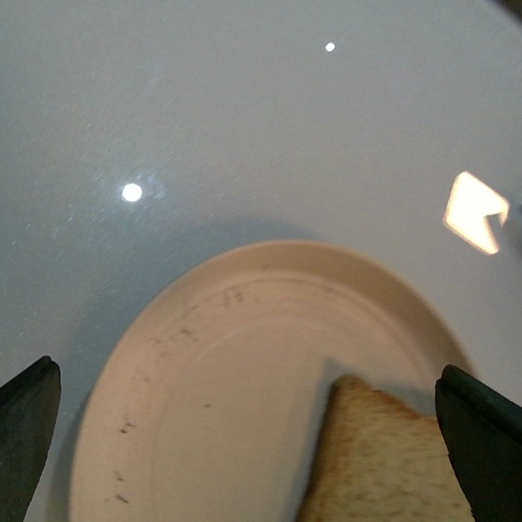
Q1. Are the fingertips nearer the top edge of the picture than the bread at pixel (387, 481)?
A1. yes

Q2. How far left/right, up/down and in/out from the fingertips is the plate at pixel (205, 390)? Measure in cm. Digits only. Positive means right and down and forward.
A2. [-0.8, 8.9, 8.9]

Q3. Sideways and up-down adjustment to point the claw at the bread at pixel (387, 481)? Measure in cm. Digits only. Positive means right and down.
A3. [7.9, 12.1]

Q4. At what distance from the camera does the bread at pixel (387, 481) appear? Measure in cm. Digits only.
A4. 21.5

